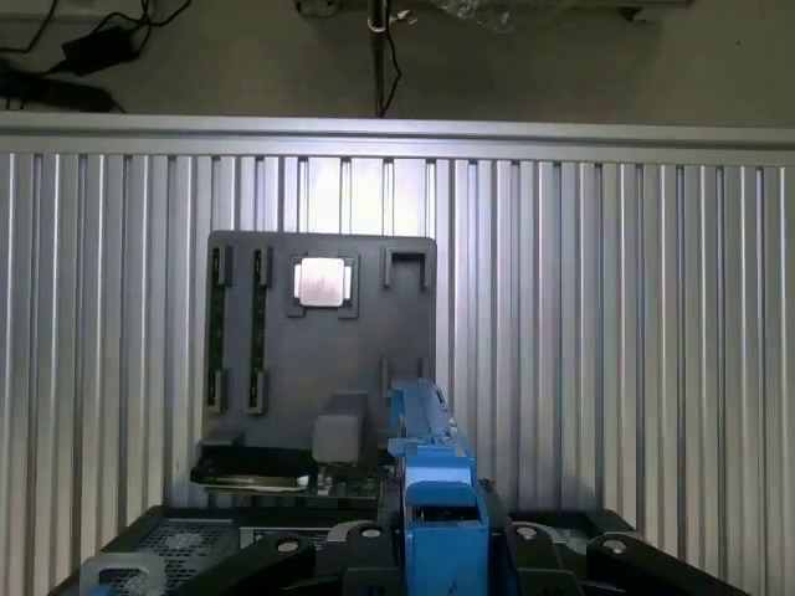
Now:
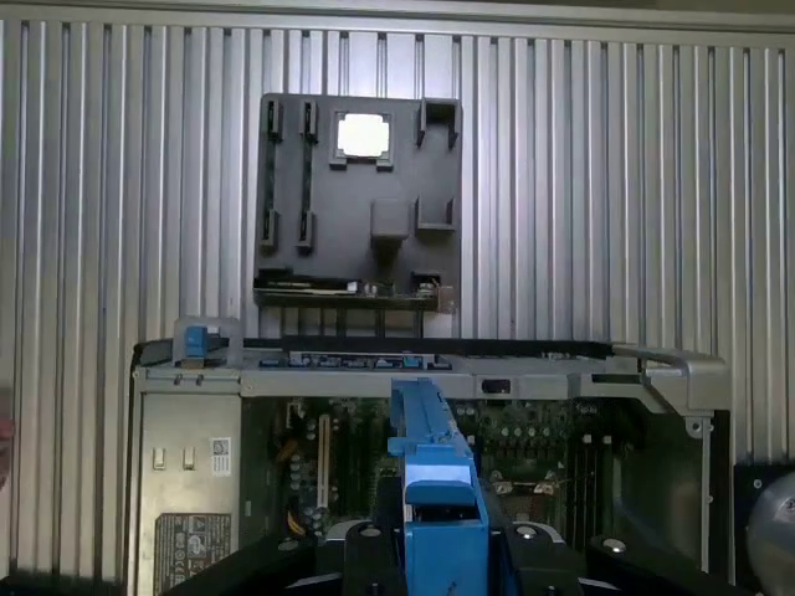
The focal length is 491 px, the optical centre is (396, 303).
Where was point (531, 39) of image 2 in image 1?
[515, 161]
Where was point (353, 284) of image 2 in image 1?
[304, 478]
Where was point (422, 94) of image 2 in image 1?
[392, 228]
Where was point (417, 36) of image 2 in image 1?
[386, 161]
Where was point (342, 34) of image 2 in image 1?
[300, 159]
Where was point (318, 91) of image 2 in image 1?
[274, 225]
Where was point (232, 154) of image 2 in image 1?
[177, 300]
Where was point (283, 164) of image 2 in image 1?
[233, 312]
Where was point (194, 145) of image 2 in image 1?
[134, 290]
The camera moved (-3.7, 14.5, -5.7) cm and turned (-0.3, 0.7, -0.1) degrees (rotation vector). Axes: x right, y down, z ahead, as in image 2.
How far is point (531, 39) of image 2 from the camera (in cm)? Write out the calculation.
Same point in image 1: (515, 161)
Lens distortion: small
Corrected for the turn = (515, 161) rotated by (0.3, -0.7, 0.1) degrees = (509, 159)
Shift in y = 159 − 39 = 120 px
Pixels from centre = 159 − 303 = -144 px
Depth = (focal length × move down − pixels from centre × move ahead) ÷ shift = (491 × 14.5 − (-144) × (-5.7)) ÷ 120 = (7119.5 − 820.8) ÷ 120 = 6298.7 ÷ 120 = 52.5 cm
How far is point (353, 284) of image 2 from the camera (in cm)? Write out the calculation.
Same point in image 1: (304, 478)
Lens distortion: small
Corrected for the turn = (304, 478) rotated by (0.3, -0.7, 0.1) degrees = (298, 475)
Shift in y = 475 − 284 = 191 px
Pixels from centre = 475 − 303 = 172 px
Depth = (focal length × move down − pixels from centre × move ahead) ÷ shift = (491 × 14.5 − 172 × (-5.7)) ÷ 191 = (7119.5 − (-980.4)) ÷ 191 = 8099.9 ÷ 191 = 42.4 cm
